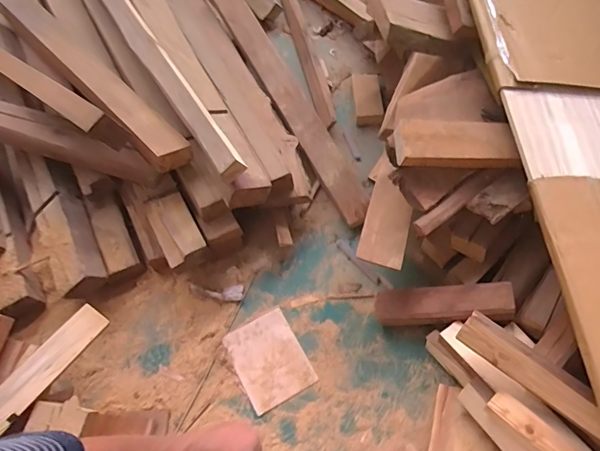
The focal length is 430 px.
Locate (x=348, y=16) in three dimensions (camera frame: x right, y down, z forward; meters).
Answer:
(0.234, -0.961, 2.069)

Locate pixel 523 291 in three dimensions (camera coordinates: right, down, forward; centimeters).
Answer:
(74.8, 22.0, 135.2)

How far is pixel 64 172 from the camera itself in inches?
61.69

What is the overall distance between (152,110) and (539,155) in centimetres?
118.8

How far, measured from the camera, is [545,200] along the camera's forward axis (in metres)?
1.02

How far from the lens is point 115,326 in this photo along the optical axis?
4.972 ft

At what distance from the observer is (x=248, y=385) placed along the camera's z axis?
53.84 inches

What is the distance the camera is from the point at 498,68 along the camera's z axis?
1.20 metres

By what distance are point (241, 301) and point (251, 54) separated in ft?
3.42

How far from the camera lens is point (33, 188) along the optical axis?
1.60 meters

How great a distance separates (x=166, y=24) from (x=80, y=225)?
79.1 centimetres

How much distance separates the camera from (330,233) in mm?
1618

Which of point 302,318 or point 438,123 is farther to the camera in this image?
point 302,318

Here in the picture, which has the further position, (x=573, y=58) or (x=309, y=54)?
(x=309, y=54)

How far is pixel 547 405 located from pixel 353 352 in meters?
0.60

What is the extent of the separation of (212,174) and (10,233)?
741 millimetres

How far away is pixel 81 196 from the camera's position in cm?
159.2

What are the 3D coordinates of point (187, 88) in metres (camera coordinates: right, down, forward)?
(-0.336, -0.411, 1.401)

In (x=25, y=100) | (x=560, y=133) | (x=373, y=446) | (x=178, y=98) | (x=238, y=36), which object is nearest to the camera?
(x=560, y=133)

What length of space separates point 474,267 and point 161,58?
1237 mm

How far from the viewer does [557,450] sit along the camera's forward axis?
97.1 cm

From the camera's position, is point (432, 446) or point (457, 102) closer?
point (432, 446)

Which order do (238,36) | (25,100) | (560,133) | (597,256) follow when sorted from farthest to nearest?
1. (238,36)
2. (25,100)
3. (560,133)
4. (597,256)
